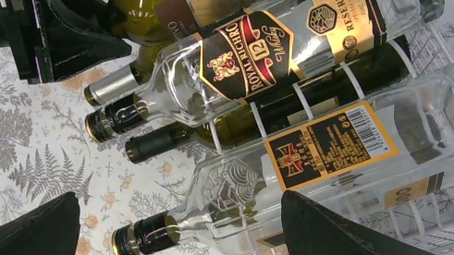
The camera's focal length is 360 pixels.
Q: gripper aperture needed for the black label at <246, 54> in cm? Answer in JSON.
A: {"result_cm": 6.8}
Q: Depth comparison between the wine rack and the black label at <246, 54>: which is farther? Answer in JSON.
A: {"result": "wine rack"}
